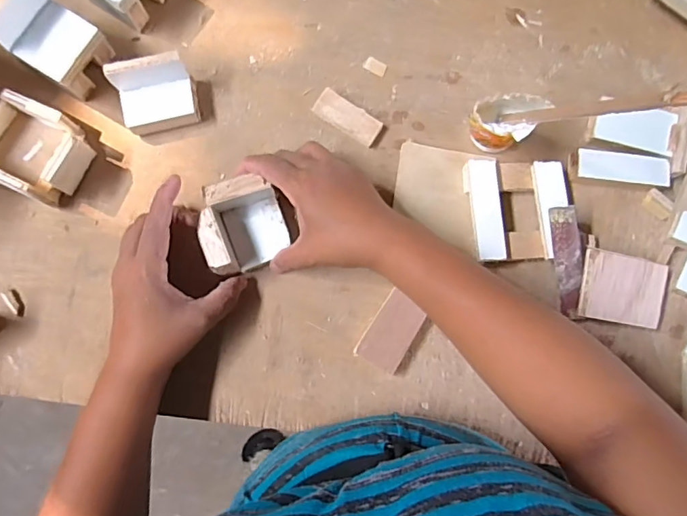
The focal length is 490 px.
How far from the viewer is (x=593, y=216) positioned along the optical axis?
455 millimetres

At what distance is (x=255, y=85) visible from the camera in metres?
0.468

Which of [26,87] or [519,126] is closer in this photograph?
[519,126]

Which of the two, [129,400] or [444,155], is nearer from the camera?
[129,400]

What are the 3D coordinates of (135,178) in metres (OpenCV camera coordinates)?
(-0.187, -0.072, 0.454)

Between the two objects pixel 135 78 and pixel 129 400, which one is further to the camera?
pixel 135 78

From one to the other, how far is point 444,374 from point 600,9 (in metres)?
0.395

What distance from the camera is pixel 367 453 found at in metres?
0.348

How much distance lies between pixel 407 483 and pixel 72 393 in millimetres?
313

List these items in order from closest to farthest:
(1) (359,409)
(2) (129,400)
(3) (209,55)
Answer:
(2) (129,400) → (1) (359,409) → (3) (209,55)

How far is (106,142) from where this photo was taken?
458 millimetres

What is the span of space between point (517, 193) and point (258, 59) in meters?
0.276

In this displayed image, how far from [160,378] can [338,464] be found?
0.501 ft

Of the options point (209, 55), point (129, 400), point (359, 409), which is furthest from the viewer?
point (209, 55)

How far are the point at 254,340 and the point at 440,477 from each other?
0.222m

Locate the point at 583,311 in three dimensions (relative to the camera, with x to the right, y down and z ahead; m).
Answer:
(0.209, 0.047, 0.418)

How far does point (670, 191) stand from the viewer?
0.447m

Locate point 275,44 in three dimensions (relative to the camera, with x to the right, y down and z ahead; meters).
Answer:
(-0.064, -0.204, 0.473)

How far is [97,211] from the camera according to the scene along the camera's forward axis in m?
0.449

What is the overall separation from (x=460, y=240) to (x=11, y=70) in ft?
1.437

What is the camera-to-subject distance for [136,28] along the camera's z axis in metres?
0.470

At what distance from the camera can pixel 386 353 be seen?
1.375ft

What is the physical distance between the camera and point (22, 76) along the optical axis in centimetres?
46.5
